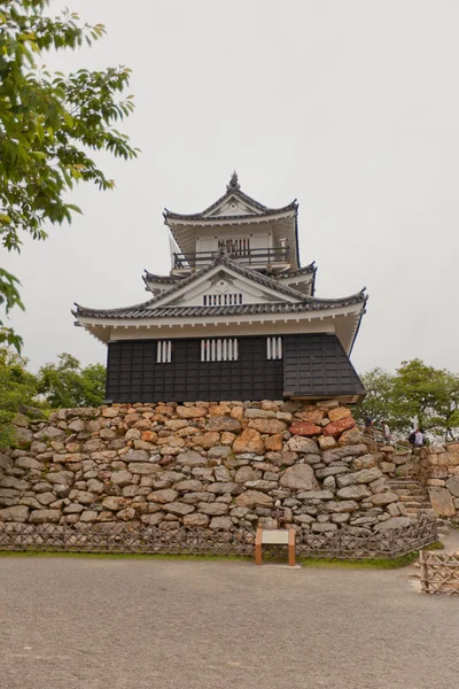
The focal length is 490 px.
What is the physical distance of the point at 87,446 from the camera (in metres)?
16.0

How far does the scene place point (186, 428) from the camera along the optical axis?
15.9 m

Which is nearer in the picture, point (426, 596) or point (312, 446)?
point (426, 596)

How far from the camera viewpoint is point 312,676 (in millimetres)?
5148

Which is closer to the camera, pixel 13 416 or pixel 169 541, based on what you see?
pixel 169 541

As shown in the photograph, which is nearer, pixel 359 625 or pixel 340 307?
pixel 359 625

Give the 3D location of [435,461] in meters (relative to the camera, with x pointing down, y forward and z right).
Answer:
(4.72, 19.75, 8.35)

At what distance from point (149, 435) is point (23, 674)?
1085 centimetres

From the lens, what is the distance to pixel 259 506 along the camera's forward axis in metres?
14.3

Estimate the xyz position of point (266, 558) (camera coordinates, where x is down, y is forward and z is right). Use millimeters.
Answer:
(5571, 12688, 971)

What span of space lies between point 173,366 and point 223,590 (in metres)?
8.65

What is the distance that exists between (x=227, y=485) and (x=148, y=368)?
192 inches

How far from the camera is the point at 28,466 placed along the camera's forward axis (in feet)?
51.3

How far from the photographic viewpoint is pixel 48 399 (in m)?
31.3

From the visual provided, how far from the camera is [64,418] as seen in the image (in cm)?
1669

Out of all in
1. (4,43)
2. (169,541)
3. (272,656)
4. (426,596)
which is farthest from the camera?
(169,541)

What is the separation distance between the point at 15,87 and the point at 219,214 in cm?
2150

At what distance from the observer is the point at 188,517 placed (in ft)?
47.2

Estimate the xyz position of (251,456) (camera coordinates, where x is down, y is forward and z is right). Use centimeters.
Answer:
(349, 1520, 70)

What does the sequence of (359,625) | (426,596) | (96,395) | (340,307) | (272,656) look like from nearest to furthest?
(272,656), (359,625), (426,596), (340,307), (96,395)

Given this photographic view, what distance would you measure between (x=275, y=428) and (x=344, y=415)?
222 centimetres

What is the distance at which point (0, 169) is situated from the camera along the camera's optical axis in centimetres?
329

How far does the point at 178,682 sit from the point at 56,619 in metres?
2.94
